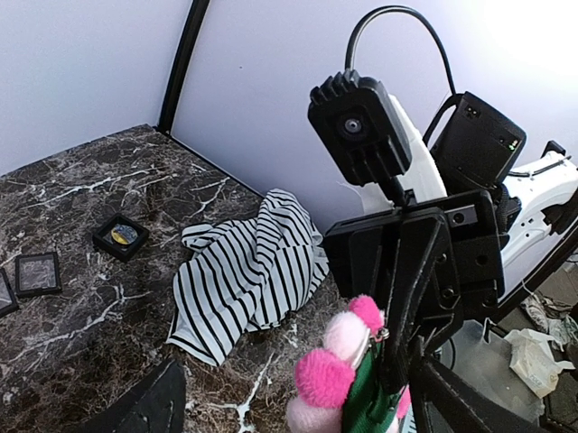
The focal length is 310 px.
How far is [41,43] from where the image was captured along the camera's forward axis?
14.31 inches

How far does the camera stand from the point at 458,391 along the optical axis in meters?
0.063

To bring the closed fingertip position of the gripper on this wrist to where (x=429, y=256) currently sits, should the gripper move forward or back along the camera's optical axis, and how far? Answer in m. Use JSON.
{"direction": "forward", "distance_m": 0.029}

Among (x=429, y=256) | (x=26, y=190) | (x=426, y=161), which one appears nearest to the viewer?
(x=429, y=256)

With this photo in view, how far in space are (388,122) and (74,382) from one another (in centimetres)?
39.8

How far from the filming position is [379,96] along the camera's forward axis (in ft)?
0.400

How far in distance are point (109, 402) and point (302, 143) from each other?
1.967ft

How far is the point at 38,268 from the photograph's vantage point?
0.341 meters

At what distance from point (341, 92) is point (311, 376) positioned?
0.361ft

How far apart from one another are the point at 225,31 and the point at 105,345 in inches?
26.94

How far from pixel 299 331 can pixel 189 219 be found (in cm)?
27.9

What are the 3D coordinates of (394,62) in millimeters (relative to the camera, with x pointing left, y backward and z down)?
(-209, -524, -293)

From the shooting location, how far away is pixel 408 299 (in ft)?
0.361

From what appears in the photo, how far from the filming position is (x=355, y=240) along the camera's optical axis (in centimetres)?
15.4

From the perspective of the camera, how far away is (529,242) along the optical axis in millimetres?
365

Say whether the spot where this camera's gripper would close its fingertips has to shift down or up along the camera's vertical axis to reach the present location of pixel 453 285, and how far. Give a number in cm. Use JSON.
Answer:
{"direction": "up", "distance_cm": 1.8}

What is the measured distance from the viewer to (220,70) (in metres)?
0.686

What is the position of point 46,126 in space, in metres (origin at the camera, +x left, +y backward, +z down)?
(0.478, -0.474, -0.176)

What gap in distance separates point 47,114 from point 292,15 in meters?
0.542

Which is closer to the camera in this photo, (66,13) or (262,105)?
(66,13)

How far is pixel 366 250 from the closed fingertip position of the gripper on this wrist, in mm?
74

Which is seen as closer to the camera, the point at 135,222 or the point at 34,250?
the point at 34,250

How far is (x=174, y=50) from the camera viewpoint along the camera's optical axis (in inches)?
26.70

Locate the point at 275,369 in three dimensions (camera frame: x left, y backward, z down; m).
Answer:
(0.014, -0.393, 0.214)

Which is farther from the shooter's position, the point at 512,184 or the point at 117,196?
the point at 117,196

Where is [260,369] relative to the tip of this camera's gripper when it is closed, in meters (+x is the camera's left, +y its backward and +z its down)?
(0.037, -0.293, 0.157)

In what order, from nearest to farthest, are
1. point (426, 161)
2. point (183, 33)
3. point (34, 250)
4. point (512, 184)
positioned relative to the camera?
point (426, 161)
point (512, 184)
point (34, 250)
point (183, 33)
